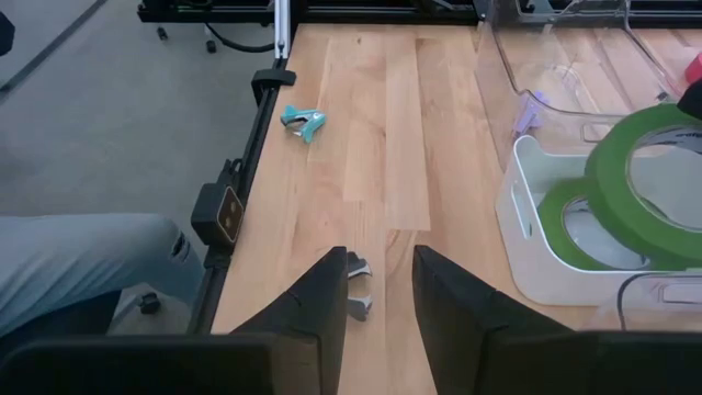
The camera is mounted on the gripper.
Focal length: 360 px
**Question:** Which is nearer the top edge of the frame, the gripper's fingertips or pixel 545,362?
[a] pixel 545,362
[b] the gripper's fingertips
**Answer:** [b] the gripper's fingertips

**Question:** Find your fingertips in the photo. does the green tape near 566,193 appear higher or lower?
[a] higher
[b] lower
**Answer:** [a] higher

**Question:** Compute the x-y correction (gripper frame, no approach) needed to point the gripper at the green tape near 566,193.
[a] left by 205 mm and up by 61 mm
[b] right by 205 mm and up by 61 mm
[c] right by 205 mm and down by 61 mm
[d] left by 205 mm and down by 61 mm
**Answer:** [c] right by 205 mm and down by 61 mm

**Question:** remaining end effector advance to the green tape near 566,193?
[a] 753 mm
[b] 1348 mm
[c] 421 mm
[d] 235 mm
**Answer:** [d] 235 mm

